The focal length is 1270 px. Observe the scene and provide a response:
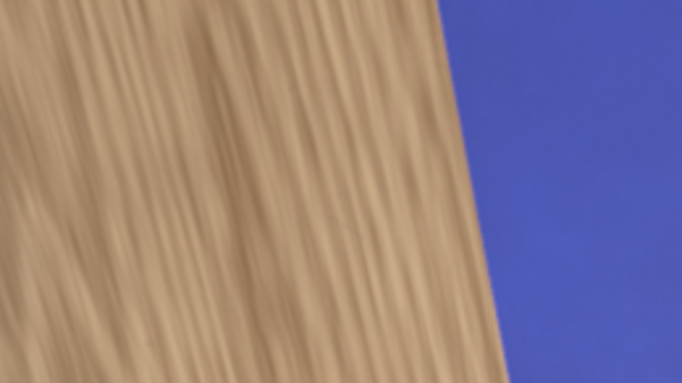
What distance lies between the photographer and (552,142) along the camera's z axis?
0.925ft

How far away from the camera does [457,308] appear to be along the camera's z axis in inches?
11.50

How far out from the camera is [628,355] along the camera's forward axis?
29.6cm

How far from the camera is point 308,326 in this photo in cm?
29.4

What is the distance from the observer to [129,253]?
28.9 cm

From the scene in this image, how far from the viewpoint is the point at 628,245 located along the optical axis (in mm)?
288
